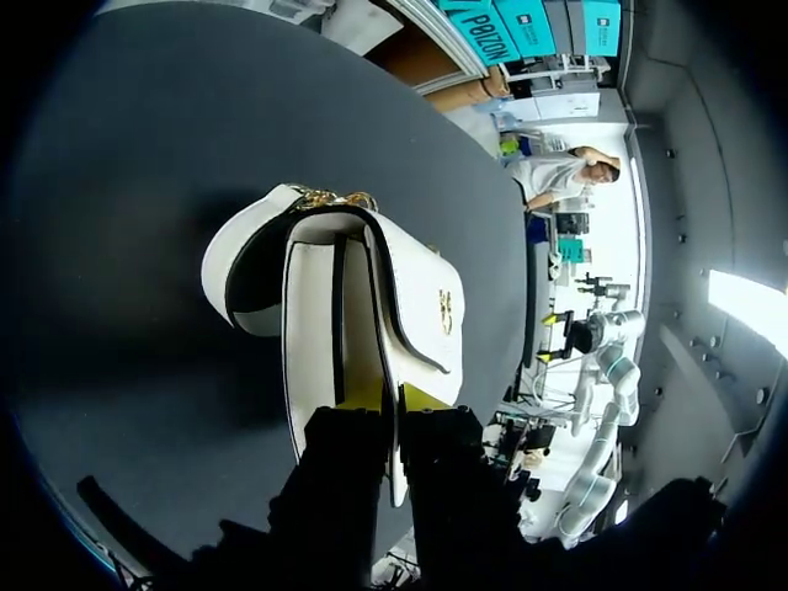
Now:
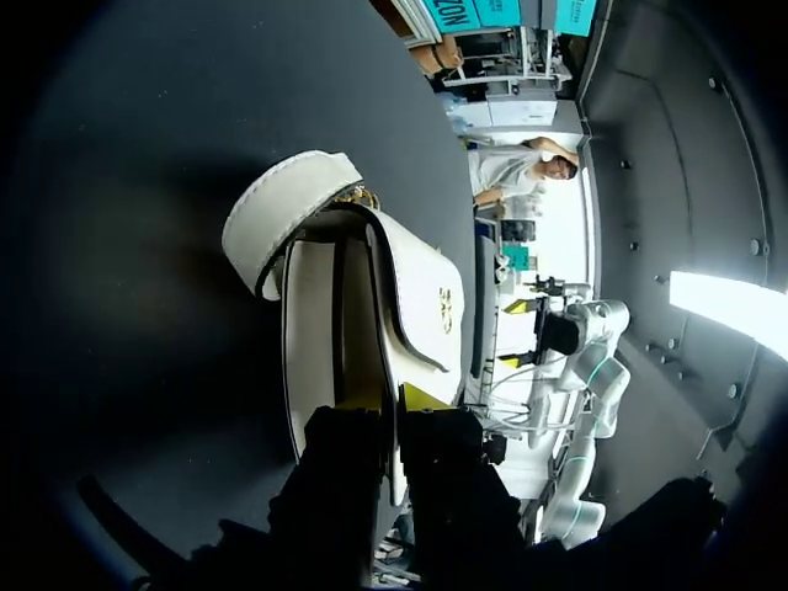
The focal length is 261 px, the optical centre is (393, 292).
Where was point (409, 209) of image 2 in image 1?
[480, 270]
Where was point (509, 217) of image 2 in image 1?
[563, 210]
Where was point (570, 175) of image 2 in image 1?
[613, 178]
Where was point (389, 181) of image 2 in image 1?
[471, 261]
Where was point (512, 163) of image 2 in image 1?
[560, 169]
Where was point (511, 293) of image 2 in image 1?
[567, 285]
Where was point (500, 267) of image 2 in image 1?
[553, 265]
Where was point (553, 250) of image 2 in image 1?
[606, 242]
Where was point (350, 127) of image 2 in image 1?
[454, 245]
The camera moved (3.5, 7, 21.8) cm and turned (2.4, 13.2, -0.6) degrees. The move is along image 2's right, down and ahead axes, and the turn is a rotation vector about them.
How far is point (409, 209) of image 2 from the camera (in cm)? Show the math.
Same point in image 1: (480, 270)
Lens distortion: small
With the camera's turn undone = (480, 270) rotated by (-2.4, -13.2, 0.6) degrees = (417, 282)
Disparity in y = 282 - 209 = 73 px
Pixels from centre = 282 - 292 = -10 px
Depth = (focal length × move down - pixels from centre × move ahead) / disparity = (261 × 7 - (-10) × 21.8) / 73 = (1827 - (-218)) / 73 = 2045 / 73 = 28.0 cm
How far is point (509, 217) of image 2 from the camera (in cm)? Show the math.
Same point in image 1: (563, 210)
Lens distortion: too large to triangulate
Depth by eye ≈ 449.0 cm
